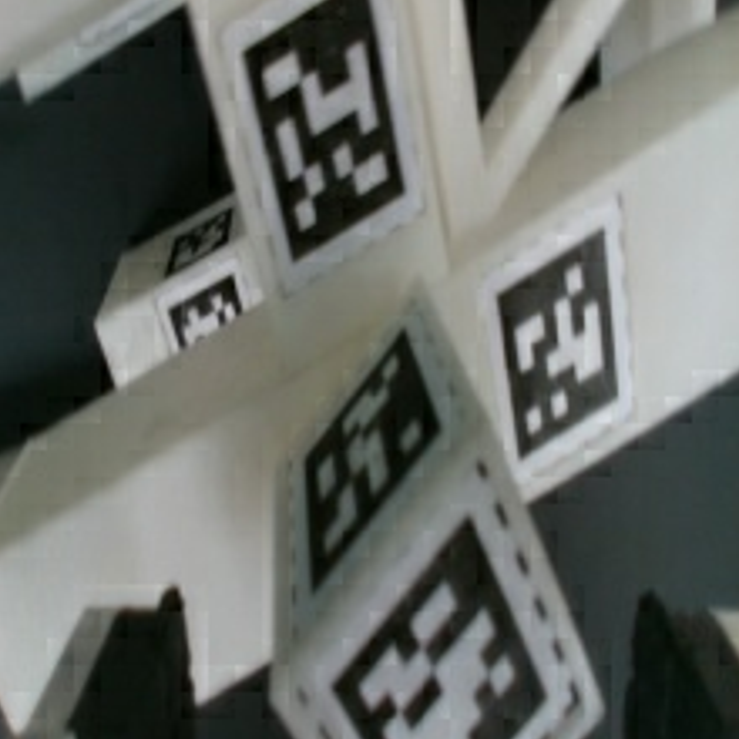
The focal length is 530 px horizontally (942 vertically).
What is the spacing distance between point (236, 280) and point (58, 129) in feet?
0.22

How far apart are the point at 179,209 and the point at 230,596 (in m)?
0.11

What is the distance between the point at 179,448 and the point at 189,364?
0.02 meters

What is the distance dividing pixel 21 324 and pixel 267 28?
0.15m

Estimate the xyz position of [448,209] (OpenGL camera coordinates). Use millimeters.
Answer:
(15, 17, -98)

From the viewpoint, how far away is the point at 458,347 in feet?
0.32

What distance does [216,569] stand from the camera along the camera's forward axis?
0.10 meters

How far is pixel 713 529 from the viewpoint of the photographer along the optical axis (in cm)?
22.7

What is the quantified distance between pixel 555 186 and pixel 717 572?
0.629 feet

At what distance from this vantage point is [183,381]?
0.353ft

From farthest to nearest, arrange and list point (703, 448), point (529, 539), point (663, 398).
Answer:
point (703, 448), point (663, 398), point (529, 539)

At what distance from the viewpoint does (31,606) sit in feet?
0.31

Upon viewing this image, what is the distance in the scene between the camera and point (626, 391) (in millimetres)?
102

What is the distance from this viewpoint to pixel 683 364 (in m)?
0.10

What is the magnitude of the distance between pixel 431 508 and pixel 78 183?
161mm

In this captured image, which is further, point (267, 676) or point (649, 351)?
point (267, 676)

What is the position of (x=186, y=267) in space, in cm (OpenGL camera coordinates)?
(-5.6, 1.8, -16.2)

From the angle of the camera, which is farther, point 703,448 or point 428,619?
point 703,448

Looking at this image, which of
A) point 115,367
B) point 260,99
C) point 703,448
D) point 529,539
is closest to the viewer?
point 529,539

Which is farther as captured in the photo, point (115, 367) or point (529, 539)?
point (115, 367)

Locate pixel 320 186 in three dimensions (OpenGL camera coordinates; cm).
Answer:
(-0.8, 1.7, -8.7)

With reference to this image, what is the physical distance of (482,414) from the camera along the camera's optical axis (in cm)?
6.1

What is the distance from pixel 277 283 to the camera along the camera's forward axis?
90 mm
